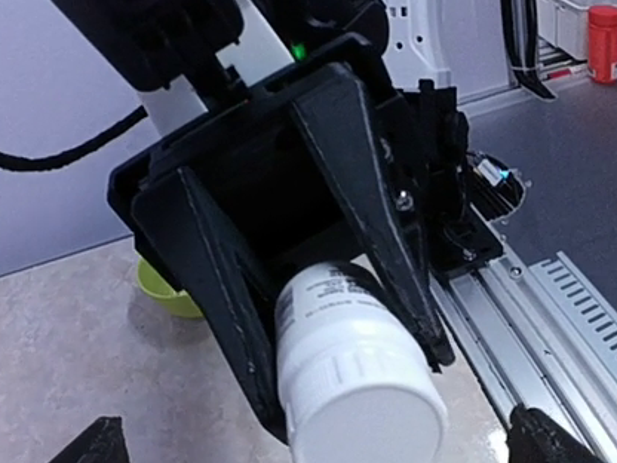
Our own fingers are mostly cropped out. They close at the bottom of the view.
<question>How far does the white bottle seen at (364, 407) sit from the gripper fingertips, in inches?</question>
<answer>0.7 inches.</answer>
